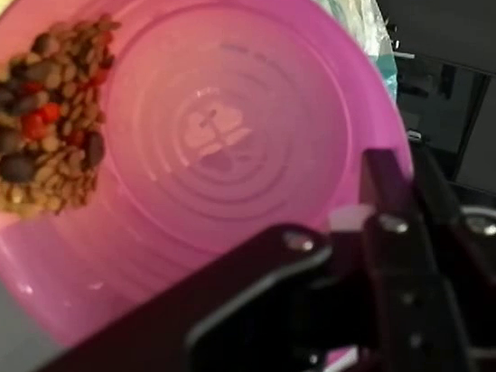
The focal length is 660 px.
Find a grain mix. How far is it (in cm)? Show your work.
Position in the image: (33, 117)
Edges: (23, 216), (43, 33)
Span in pixels = √((43 - 23)² + (216 - 33)²) = 184 px
Real span ≈ 4.9 cm
Depth = focal length × real span / span in pixels = 660 × 4.9 / 184 = 17.6 cm
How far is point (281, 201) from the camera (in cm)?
18.8
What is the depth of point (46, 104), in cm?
17.4
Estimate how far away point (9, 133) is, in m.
0.172
